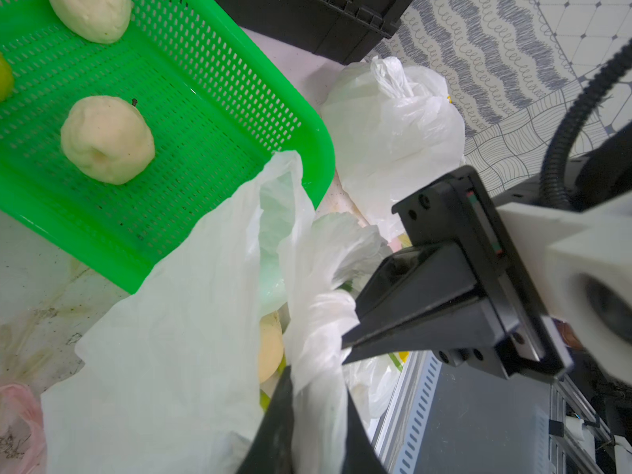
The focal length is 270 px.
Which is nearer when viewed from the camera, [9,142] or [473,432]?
[9,142]

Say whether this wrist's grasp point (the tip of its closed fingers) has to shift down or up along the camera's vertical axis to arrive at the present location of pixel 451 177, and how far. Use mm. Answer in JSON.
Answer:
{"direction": "up", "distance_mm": 75}

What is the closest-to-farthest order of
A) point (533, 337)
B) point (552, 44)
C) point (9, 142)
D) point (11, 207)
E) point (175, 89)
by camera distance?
point (533, 337) < point (11, 207) < point (9, 142) < point (175, 89) < point (552, 44)

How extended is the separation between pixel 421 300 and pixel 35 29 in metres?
0.433

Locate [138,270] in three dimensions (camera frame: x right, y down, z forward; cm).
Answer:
(-13.5, 2.4, 20.1)

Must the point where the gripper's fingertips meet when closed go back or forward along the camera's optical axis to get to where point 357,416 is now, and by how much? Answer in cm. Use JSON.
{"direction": "back", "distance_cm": 2.4}

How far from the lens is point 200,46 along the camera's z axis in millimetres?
307

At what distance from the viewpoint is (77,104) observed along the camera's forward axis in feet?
0.732

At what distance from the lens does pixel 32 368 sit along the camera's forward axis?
0.219 metres

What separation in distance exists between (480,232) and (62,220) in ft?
0.836

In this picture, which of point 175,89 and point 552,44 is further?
point 552,44

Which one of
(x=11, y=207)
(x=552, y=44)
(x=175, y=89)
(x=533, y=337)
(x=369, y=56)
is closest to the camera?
(x=533, y=337)

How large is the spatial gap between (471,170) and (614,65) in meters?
0.052

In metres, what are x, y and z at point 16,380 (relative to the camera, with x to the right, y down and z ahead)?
(-0.241, 0.108, 0.213)

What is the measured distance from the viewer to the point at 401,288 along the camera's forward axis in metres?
0.122

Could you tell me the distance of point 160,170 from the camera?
0.993 ft

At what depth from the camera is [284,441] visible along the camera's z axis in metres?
0.066

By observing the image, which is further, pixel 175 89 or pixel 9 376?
pixel 175 89

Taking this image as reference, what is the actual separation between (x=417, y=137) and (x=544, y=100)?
379 millimetres

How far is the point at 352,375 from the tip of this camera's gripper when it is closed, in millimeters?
92

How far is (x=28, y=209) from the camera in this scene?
0.552 feet

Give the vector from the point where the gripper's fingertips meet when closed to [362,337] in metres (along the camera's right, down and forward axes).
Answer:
(0.022, -0.006, 0.025)

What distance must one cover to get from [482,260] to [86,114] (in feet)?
0.992

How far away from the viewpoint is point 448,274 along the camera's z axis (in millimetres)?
121

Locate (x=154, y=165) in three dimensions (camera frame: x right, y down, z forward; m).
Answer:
(-0.185, -0.077, 0.300)

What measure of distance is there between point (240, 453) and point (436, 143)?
15.73 inches

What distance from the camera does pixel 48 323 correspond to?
0.754ft
